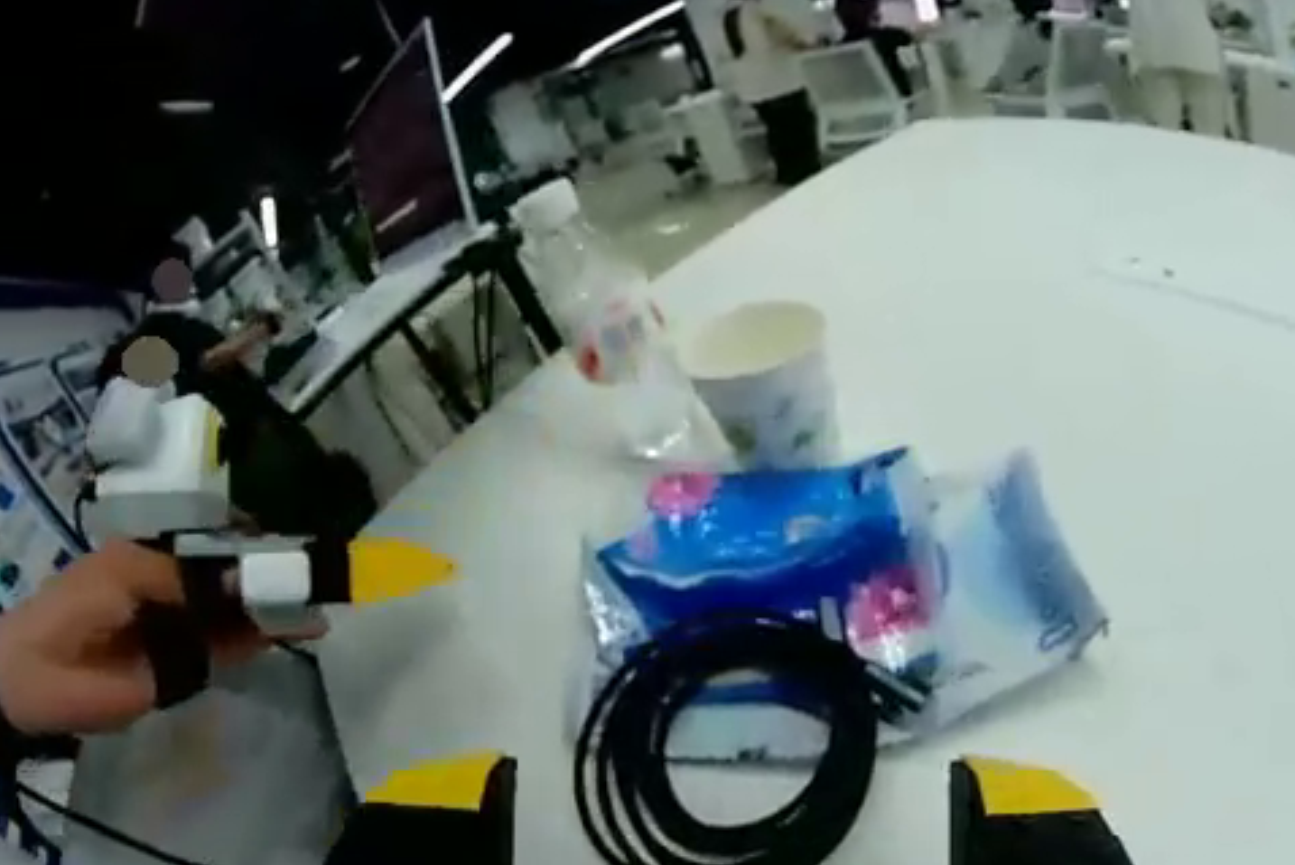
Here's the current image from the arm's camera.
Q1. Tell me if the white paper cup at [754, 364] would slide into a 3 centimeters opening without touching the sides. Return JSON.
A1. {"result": false}

